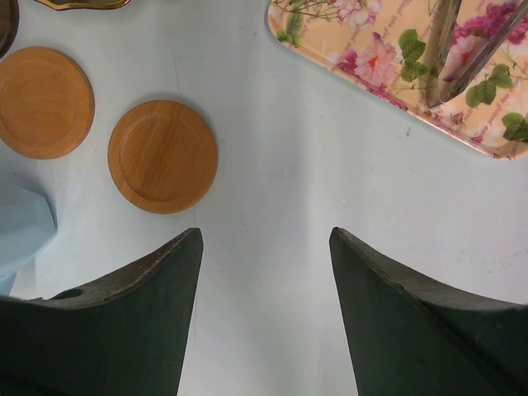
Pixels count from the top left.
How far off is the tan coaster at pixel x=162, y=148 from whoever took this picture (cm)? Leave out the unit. 25.4
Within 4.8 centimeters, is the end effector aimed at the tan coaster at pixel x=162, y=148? No.
